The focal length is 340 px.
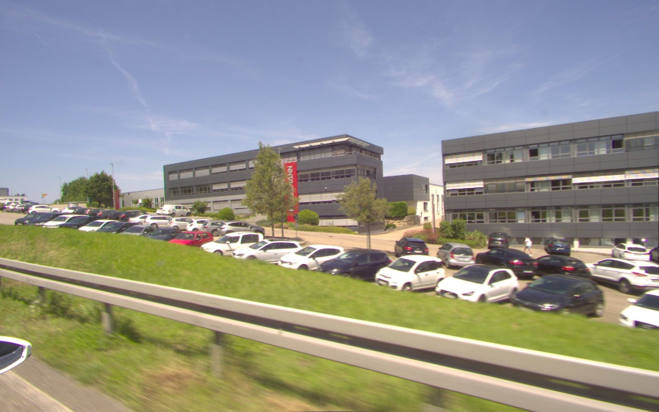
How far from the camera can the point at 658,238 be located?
3139 cm

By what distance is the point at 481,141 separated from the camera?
38.9m

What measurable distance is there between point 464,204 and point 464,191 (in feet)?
13.4

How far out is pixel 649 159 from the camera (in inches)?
1243

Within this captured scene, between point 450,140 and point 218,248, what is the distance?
1216 inches

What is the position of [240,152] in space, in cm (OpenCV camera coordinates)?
(-1676, -1065, 6301)

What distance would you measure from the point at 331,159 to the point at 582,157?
29.7 m

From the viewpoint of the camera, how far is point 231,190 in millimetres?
64904

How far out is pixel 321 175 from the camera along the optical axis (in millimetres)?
50719

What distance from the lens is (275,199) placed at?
29115mm

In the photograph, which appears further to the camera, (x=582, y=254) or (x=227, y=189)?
(x=227, y=189)

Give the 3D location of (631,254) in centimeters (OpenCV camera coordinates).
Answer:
(2512, 336, 2812)

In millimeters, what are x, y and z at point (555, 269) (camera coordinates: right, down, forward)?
(13119, 3165, 19624)

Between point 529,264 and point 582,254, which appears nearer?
point 529,264

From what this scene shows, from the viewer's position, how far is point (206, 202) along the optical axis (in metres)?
62.1

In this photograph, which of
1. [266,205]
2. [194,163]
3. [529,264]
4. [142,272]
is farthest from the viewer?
[194,163]

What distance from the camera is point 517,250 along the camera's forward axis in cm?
3382

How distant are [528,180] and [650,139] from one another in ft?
34.1

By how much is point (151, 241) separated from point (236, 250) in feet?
15.9

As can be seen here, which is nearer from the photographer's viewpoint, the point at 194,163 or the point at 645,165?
the point at 645,165

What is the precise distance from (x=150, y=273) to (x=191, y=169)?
6707 cm

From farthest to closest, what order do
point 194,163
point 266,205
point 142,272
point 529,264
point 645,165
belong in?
point 194,163 → point 645,165 → point 266,205 → point 529,264 → point 142,272

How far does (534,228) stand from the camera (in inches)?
1433
